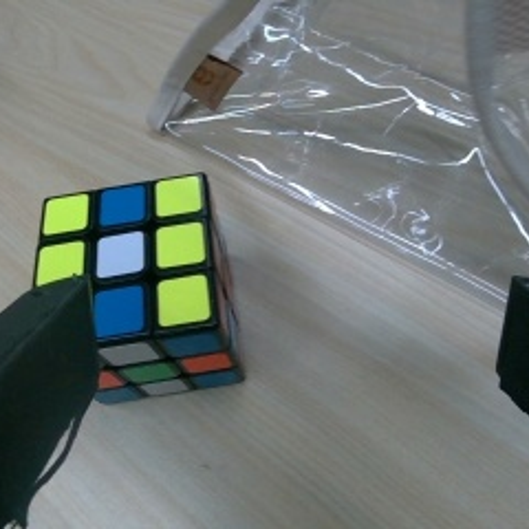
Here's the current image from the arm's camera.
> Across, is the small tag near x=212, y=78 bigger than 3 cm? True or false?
False.
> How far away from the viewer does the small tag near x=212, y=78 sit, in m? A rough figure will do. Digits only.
0.22
